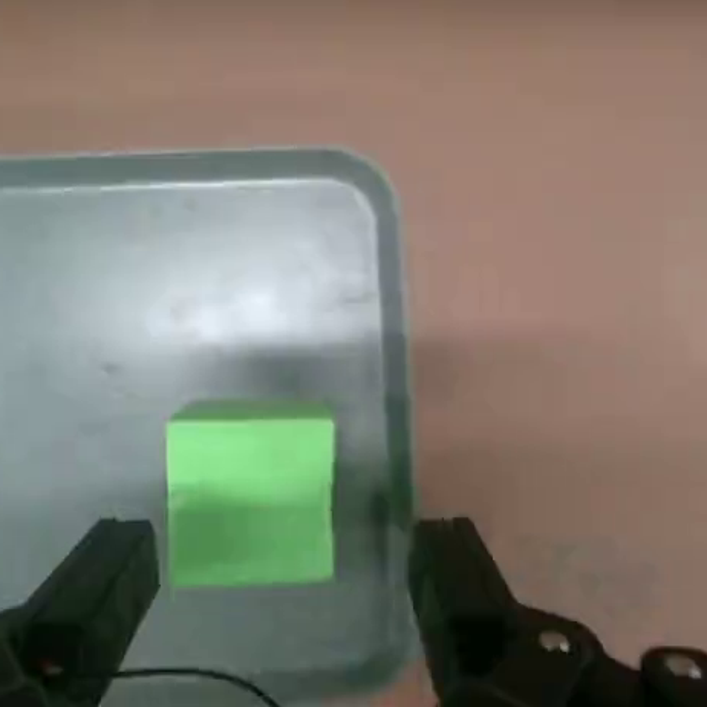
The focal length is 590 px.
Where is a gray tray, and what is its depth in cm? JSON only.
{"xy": [31, 309], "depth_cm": 27.0}
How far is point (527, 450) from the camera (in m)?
0.287
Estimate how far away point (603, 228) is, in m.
0.285
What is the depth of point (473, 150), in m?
0.280
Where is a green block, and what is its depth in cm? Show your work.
Position in the image: (251, 465)
Opposite edges: (169, 495), (331, 495)
Size in pixels = 331 - 169 = 162 px
Real size ≈ 5.9 cm
Distance = focal length · real size / size in pixels = 590 · 5.9 / 162 = 21.5 cm
